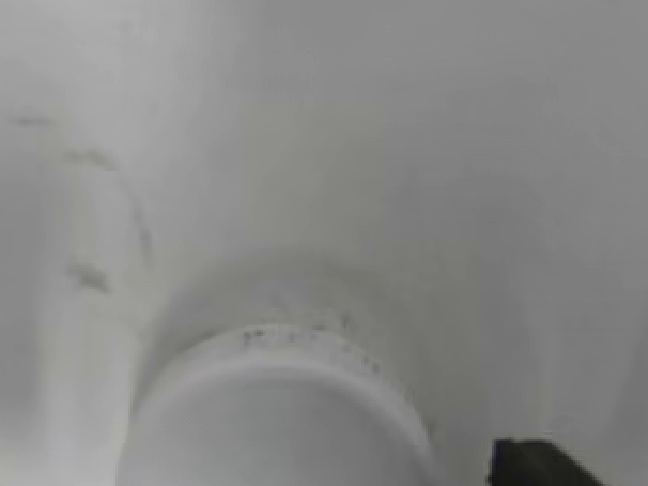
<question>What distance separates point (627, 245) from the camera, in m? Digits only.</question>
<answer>0.128</answer>
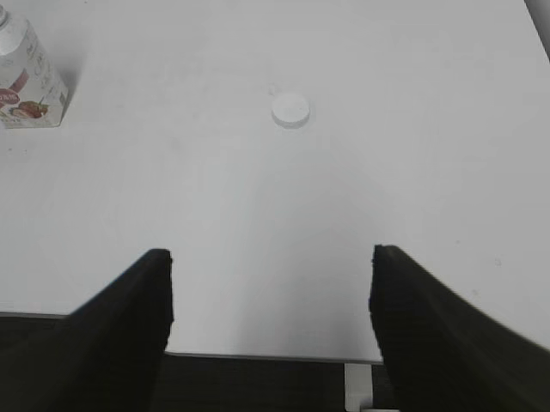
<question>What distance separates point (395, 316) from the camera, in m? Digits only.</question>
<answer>0.102</answer>
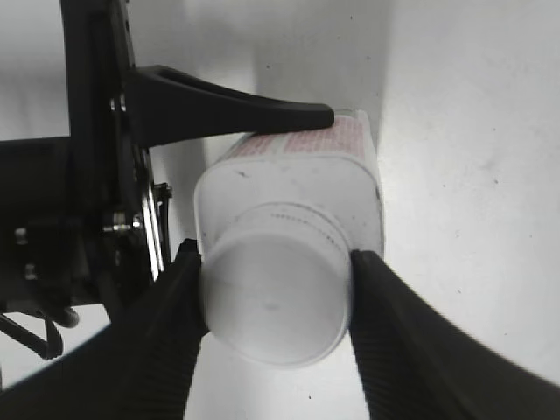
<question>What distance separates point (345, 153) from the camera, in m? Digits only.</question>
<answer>0.119</answer>
